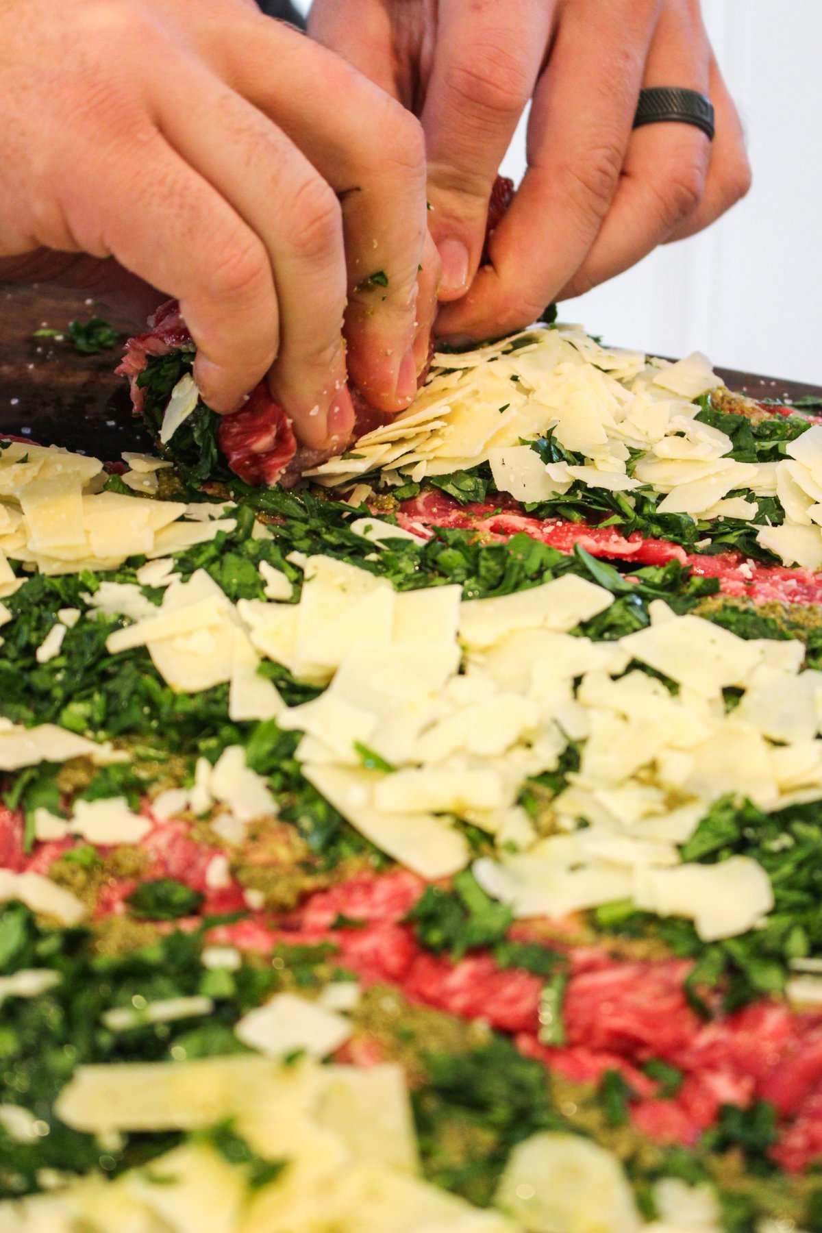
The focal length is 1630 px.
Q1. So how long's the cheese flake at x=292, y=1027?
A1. approx. 0.8 inches

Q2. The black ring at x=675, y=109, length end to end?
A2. approx. 1.0 inches

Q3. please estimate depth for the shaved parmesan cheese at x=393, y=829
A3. approx. 12.3 inches

